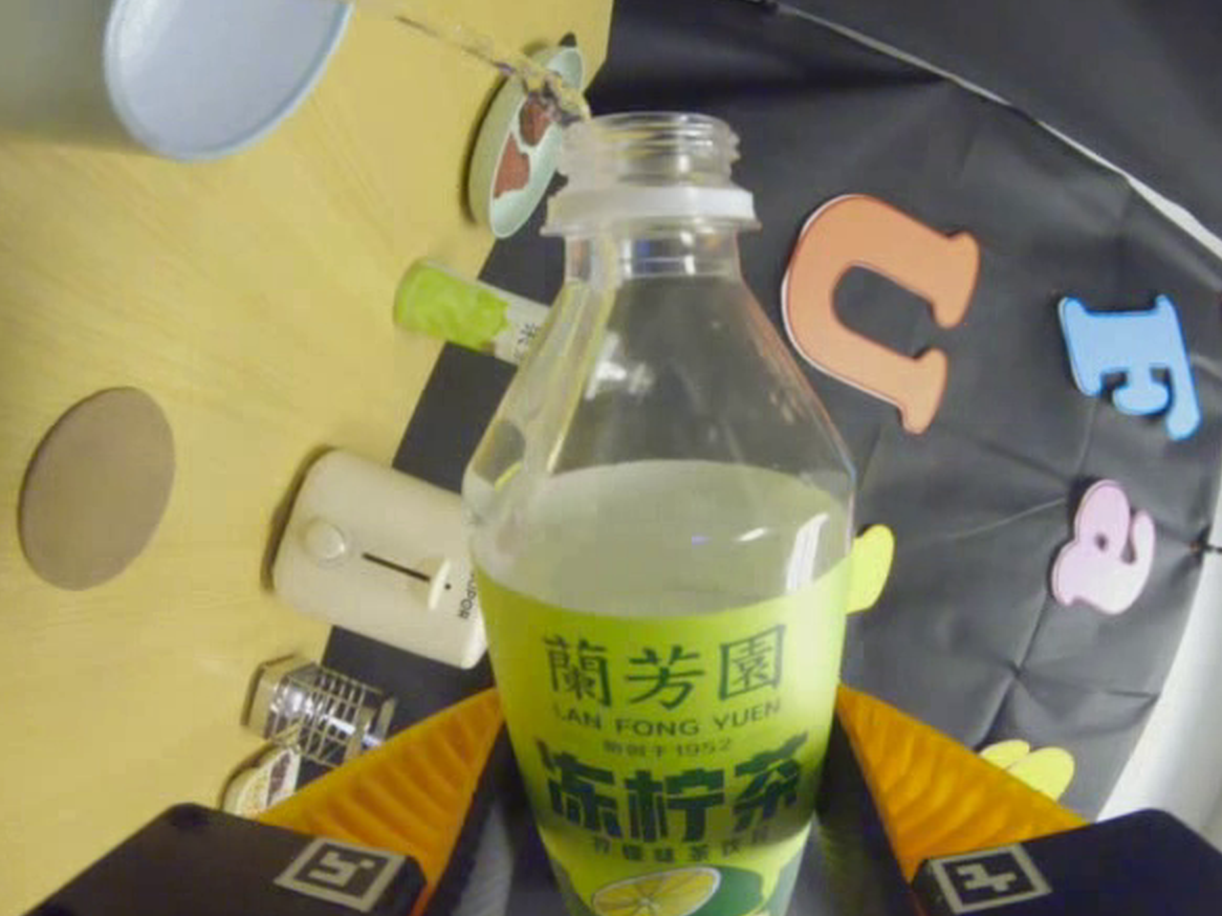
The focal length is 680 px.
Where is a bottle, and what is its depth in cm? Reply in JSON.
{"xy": [657, 472], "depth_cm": 9.4}
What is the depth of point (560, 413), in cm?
9.8
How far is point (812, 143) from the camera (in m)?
0.806
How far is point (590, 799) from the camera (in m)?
0.100
